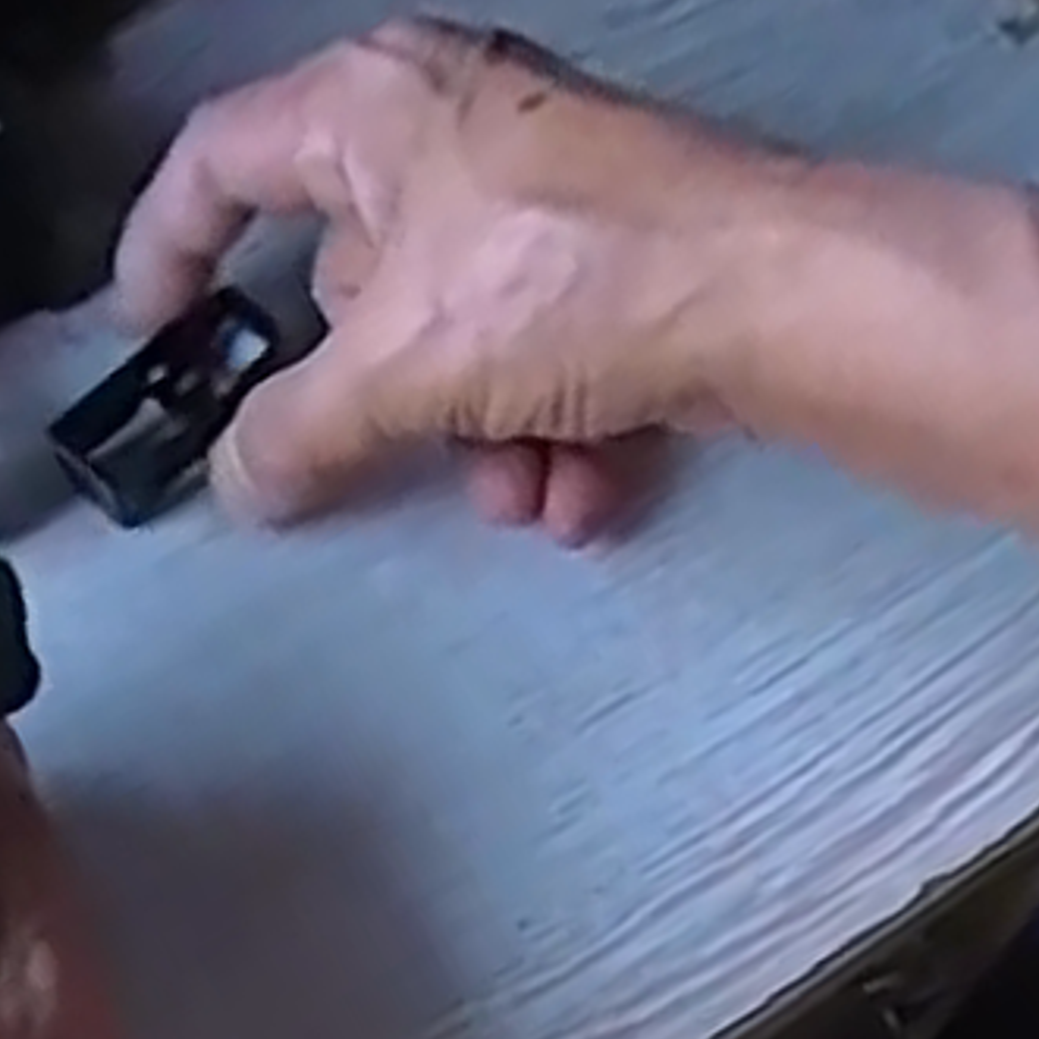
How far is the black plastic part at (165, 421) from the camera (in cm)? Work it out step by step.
Opposite edges: (80, 491), (269, 315)
Actual size ≈ 5.3 cm
Size in the image = sqrt((269 - 80)^2 + (491 - 315)^2) = 258 px
Focal length ≈ 2150 px
Depth = focal length * actual size / size in the image = 2150 * 5.3 / 258 = 44.2 cm
